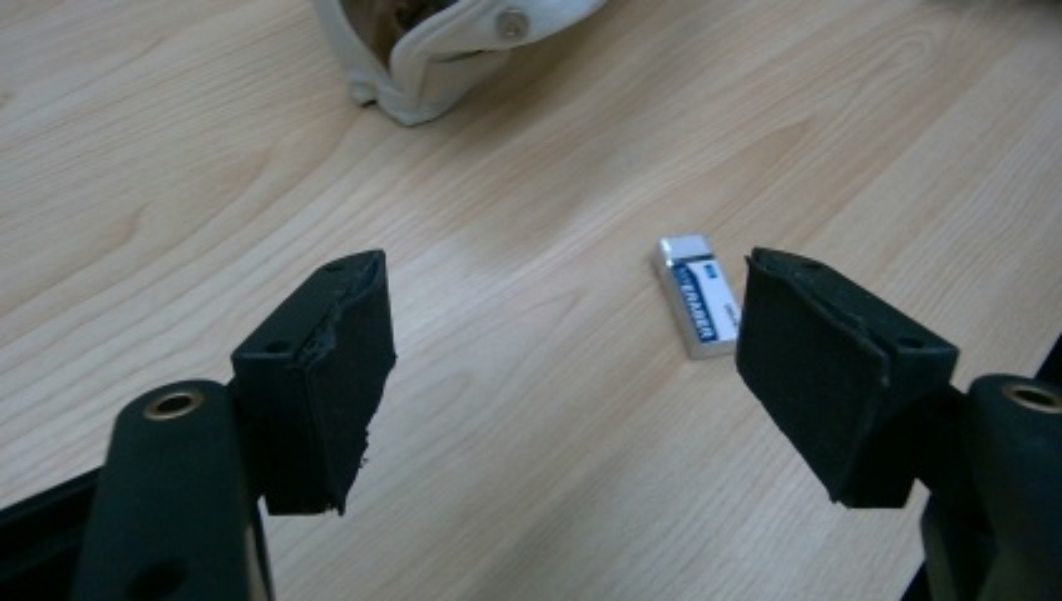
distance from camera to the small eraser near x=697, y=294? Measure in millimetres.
181 millimetres.
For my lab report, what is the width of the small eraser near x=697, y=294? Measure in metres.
0.019 metres.
